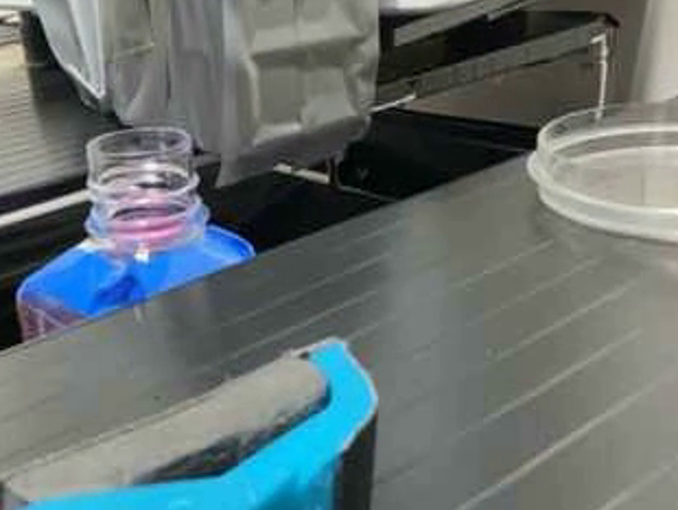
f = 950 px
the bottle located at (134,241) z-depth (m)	0.302
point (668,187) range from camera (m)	0.341
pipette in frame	False
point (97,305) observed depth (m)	0.288
